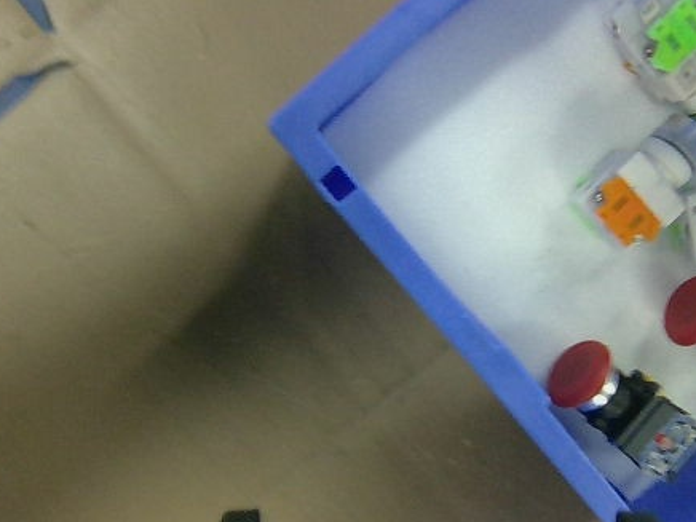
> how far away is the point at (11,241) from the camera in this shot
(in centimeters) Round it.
About 38 cm from the camera.
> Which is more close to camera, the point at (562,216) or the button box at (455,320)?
Looks like the button box at (455,320).
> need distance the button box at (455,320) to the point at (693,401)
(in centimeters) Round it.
Somewhere around 22 cm.
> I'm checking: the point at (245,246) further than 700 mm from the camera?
No
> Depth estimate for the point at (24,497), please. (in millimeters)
Somewhere near 401 mm.
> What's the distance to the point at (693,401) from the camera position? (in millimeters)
Somewhere near 411 mm.
